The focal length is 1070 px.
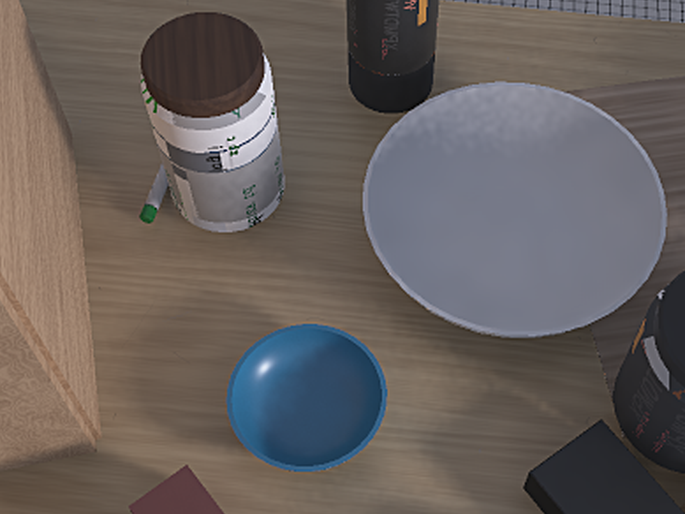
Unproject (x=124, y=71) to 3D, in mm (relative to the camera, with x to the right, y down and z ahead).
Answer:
(-154, -132, 772)

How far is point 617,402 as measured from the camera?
61.5 centimetres

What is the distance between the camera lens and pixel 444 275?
2.207 ft

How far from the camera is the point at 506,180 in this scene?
710 mm

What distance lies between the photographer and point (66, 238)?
63.9cm

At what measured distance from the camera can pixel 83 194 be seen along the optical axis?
28.27 inches

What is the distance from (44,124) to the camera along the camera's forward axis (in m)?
0.643

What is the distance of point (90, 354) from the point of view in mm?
647

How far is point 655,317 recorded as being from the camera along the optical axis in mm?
546
